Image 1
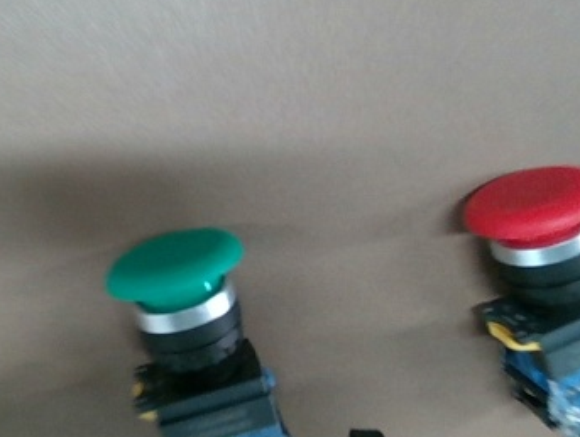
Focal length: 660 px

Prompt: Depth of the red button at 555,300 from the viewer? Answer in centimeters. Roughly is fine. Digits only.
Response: 20

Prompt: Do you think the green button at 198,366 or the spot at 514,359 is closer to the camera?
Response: green button at 198,366

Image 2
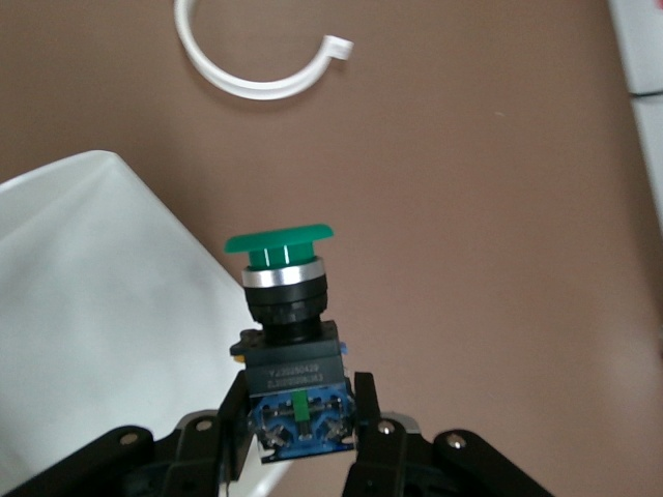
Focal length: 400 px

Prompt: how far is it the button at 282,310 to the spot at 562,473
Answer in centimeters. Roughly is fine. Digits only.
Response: 48

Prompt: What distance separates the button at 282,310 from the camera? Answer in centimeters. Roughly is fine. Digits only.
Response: 13

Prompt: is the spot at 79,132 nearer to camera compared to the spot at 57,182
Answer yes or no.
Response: no

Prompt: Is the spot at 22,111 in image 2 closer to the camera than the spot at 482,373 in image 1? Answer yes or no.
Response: no

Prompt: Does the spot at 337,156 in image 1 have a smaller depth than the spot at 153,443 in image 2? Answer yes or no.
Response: no

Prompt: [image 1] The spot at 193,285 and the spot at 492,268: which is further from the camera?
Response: spot at 492,268

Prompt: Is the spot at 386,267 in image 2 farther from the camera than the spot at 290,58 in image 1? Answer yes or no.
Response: yes

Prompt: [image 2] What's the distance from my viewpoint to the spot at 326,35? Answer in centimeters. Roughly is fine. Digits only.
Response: 44

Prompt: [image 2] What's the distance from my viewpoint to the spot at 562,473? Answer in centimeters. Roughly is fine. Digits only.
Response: 45

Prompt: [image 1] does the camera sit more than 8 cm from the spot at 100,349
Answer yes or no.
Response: yes

